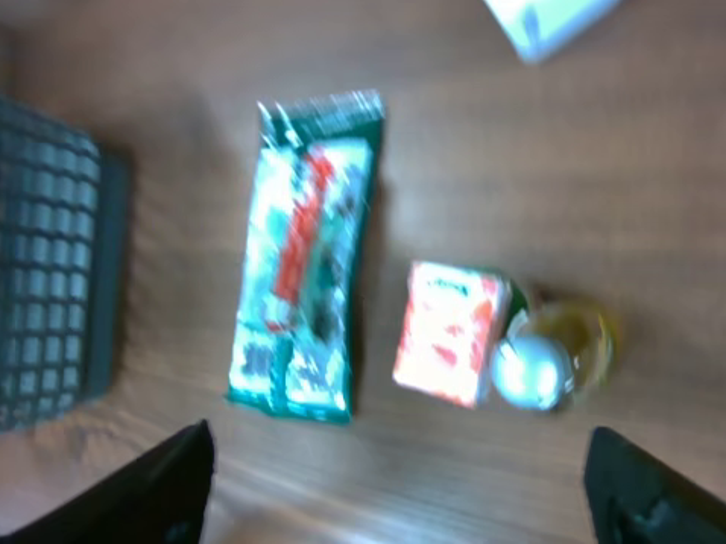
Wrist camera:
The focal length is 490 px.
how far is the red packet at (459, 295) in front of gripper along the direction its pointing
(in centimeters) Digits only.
17.7
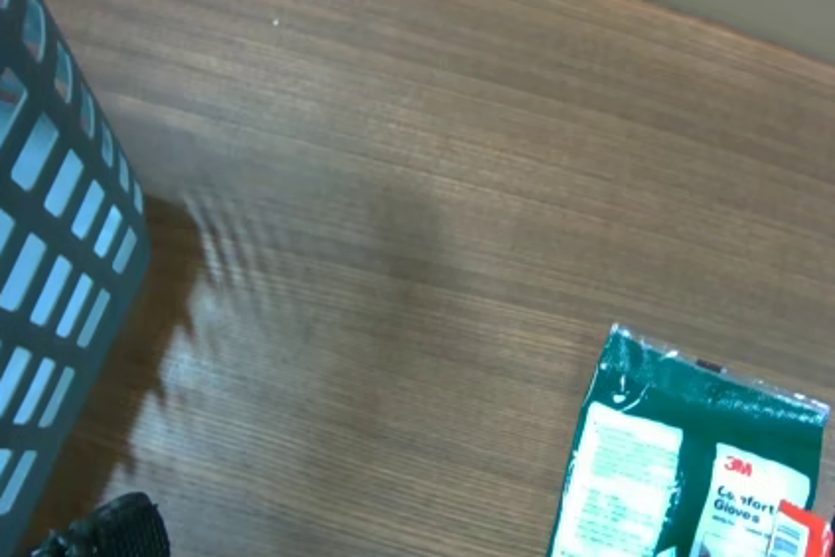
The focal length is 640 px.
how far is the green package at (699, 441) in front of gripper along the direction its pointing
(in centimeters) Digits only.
20.4
